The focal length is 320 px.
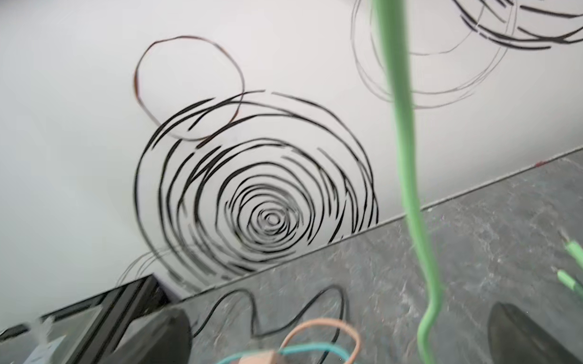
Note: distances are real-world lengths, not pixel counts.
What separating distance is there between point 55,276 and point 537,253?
58.2 centimetres

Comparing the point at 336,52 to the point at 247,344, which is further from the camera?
the point at 336,52

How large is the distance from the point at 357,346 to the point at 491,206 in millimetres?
193

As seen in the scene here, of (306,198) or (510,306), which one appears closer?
(510,306)

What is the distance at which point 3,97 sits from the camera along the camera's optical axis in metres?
0.395

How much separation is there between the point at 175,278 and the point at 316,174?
24.4 cm

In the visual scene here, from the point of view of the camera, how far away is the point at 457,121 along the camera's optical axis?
385mm

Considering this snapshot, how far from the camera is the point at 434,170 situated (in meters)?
0.412

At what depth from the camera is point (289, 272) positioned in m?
0.383

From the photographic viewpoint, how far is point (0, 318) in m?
0.530

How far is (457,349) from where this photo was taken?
23.2 centimetres

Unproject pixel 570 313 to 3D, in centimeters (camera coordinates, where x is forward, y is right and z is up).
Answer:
(21.0, 19.8, -8.7)

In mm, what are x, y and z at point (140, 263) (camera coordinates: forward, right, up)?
(487, -200, -99)

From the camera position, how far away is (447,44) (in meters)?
0.348

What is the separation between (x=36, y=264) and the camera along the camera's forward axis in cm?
49.1

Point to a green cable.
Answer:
(390,55)

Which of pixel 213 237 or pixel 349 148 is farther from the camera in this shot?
pixel 213 237

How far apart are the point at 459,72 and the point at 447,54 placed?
0.028 metres
